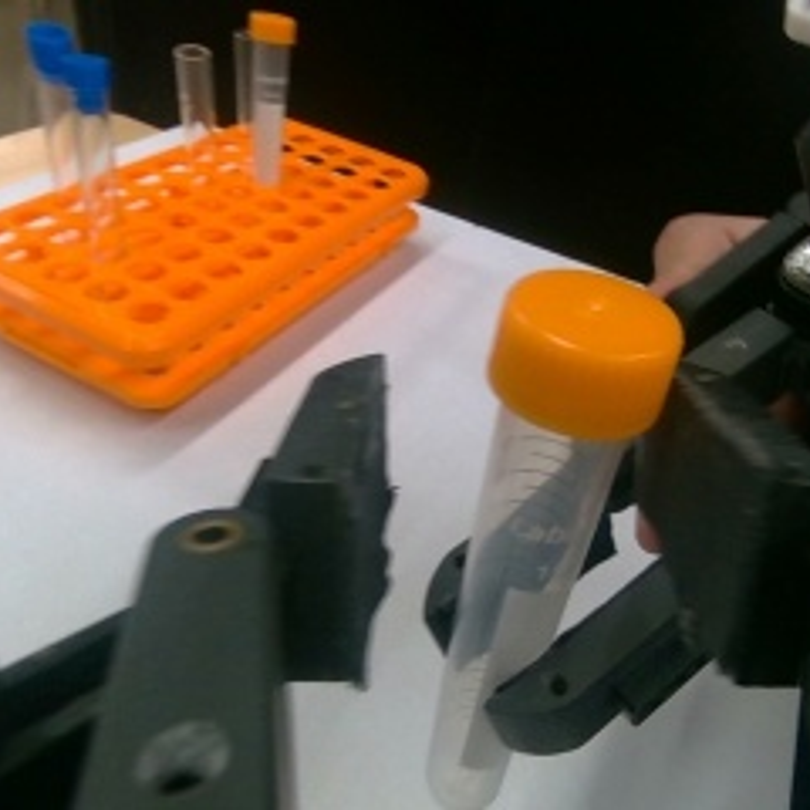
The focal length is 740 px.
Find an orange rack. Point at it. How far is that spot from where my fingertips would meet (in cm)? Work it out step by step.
Where the fingertips would meet: pixel (506, 417), depth ~ 11.2 cm
Orange rack: pixel (234, 251), depth ~ 33.9 cm
Forward = object depth - fingertip depth = 33.9 - 11.2 = 22.7 cm
Right of the fingertips ~ -10.6 cm
Down from the fingertips ~ -7.3 cm
Distance = sqrt(forward**2 + right**2 + down**2) = sqrt(22.7**2 + (-10.6)**2 + (-7.3)**2) = 26.1 cm
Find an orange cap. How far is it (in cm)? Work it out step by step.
Pixel: (588, 342)
Edges: (501, 326), (667, 381)
Apparent span = sqrt((667 - 501)**2 + (381 - 326)**2) = 175 px
Real span ~ 1.7 cm
Depth = focal length * real span / apparent span = 740 * 1.7 / 175 = 7.2 cm
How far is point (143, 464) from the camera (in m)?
0.296
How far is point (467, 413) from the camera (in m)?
0.352
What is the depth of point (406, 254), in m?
0.460
